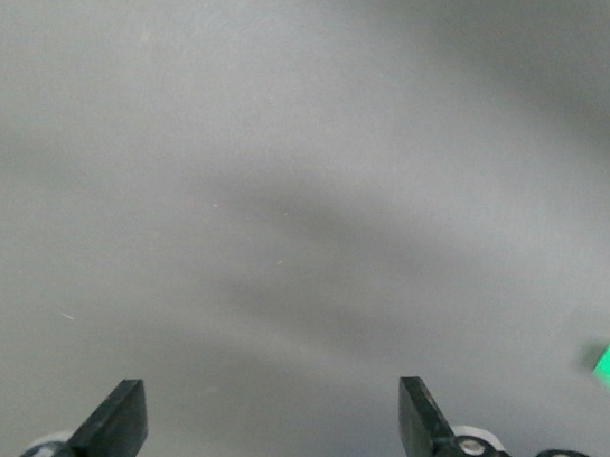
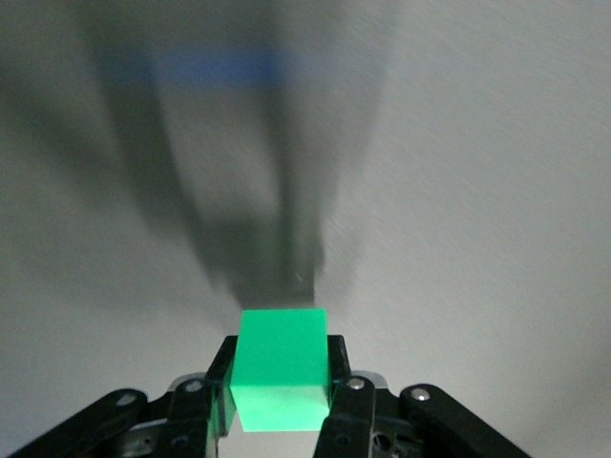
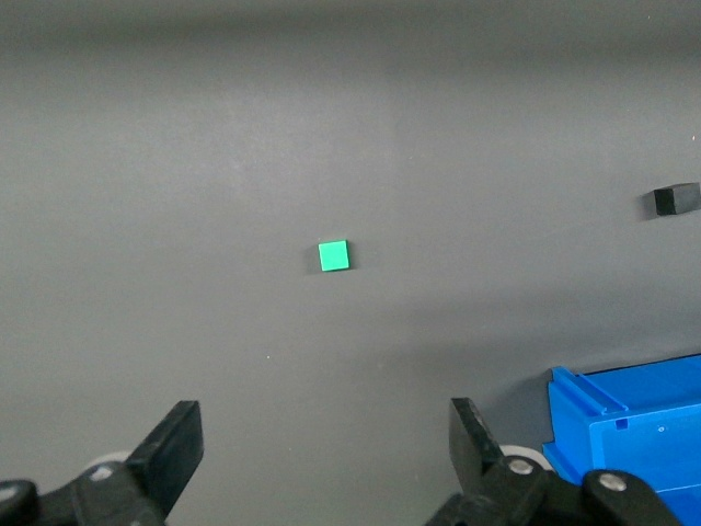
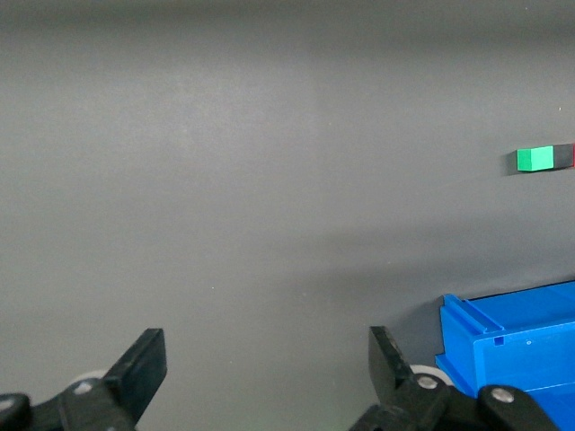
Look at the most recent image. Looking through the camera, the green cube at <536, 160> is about 0.56 m away.
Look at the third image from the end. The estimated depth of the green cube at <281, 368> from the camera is 0.13 m.
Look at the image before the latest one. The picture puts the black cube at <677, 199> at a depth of 0.55 m.
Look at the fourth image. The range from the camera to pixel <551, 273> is 0.62 m.
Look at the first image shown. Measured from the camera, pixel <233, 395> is 0.45 m away.
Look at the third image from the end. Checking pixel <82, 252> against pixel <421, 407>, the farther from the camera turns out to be pixel <82, 252>.
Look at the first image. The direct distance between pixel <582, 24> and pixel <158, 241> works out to 0.41 m.
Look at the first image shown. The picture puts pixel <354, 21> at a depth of 0.35 m.
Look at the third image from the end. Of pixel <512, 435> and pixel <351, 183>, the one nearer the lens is pixel <351, 183>.
